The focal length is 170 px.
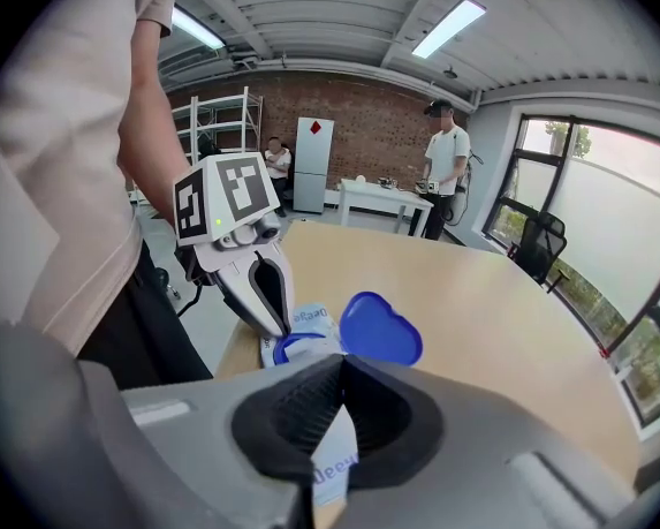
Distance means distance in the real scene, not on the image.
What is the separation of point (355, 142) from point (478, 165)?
2.464m

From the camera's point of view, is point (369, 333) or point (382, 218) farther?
point (382, 218)

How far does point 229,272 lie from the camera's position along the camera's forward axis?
0.158m

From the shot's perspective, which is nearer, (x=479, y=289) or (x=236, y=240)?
(x=236, y=240)

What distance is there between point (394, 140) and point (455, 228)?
2.234m

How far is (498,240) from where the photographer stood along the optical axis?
2.317 meters

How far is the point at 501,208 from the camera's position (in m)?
2.236

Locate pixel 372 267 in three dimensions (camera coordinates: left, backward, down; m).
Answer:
(-0.104, -0.415, 0.008)

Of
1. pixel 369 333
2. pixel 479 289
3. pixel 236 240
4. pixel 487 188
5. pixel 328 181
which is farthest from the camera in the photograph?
pixel 328 181

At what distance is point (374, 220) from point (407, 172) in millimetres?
1306

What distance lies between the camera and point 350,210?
3.707 meters

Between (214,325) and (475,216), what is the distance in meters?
4.117

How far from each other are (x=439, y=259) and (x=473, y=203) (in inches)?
133.79

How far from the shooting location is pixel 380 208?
372.6 centimetres

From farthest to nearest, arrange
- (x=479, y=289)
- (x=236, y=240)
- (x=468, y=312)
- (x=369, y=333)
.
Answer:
(x=479, y=289)
(x=468, y=312)
(x=369, y=333)
(x=236, y=240)

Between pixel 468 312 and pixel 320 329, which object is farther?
pixel 468 312

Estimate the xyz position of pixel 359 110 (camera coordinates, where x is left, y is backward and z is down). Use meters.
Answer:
(-0.516, -2.625, -2.942)

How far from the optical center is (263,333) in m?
0.187

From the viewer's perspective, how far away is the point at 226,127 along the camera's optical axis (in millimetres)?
2441

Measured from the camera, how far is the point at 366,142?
9.716ft

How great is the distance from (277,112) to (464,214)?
4.247 metres

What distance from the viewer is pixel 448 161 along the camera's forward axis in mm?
1314

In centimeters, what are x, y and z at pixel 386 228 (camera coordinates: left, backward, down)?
(-102.9, -303.6, -66.0)
